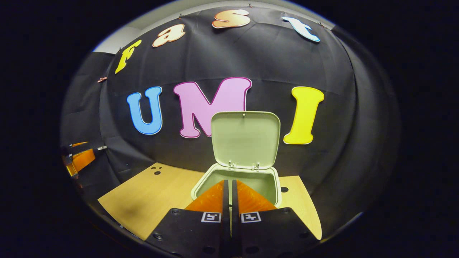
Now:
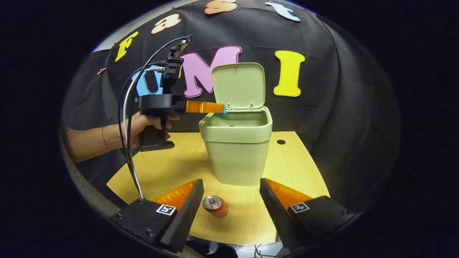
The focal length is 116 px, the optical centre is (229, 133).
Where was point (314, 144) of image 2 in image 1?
[317, 186]
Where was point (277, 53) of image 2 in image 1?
[293, 90]
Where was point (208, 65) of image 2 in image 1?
[210, 102]
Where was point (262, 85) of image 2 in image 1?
[274, 142]
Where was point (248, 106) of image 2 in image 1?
[253, 166]
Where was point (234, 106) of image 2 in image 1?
[236, 165]
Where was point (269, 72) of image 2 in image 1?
[282, 119]
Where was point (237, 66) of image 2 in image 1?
[246, 115]
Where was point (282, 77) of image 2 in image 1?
[296, 122]
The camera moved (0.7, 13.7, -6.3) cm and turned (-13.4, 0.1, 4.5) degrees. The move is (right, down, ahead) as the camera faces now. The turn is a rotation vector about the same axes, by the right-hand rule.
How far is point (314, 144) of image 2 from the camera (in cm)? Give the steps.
Same point in image 1: (317, 186)
Lens distortion: too large to triangulate
Depth: about 64.3 cm
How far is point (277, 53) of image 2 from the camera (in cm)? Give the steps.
Same point in image 1: (293, 90)
Lens distortion: too large to triangulate
Depth: about 38.0 cm
